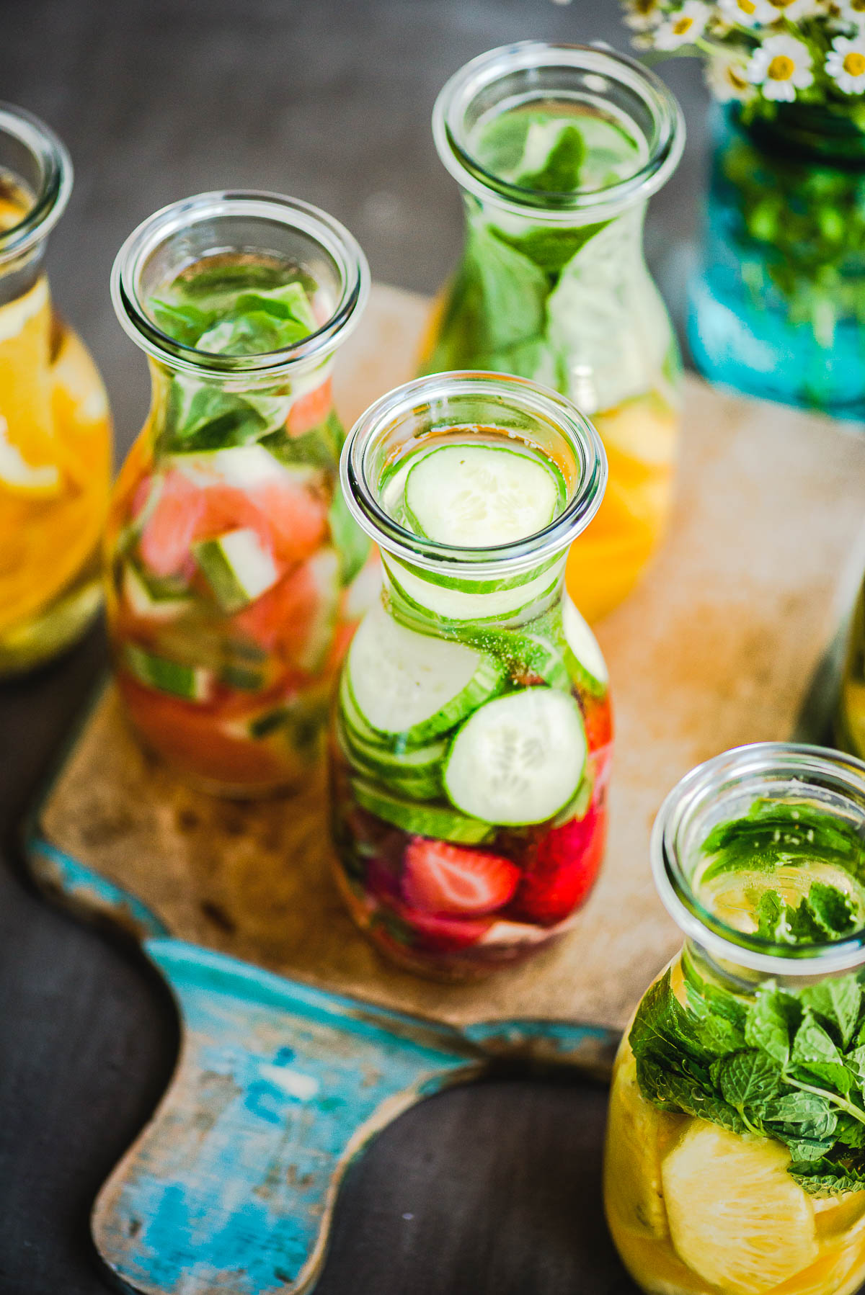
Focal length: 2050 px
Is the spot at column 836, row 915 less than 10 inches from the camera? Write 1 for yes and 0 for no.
0
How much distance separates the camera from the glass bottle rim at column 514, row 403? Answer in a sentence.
The range from the camera to the glass bottle rim at column 514, row 403 is 18.0 inches.
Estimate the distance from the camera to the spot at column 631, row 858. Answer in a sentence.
Seen from the camera, the spot at column 631, row 858 lies at a depth of 21.5 inches.
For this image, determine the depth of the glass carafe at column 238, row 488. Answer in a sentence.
The camera is separated from the glass carafe at column 238, row 488 by 19.4 inches.
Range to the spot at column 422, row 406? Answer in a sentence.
In camera coordinates, the spot at column 422, row 406 has a depth of 18.1 inches.
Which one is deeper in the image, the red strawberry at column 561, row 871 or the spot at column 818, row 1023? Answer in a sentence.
Comparing the spot at column 818, row 1023 with the red strawberry at column 561, row 871, the object at greater depth is the red strawberry at column 561, row 871.
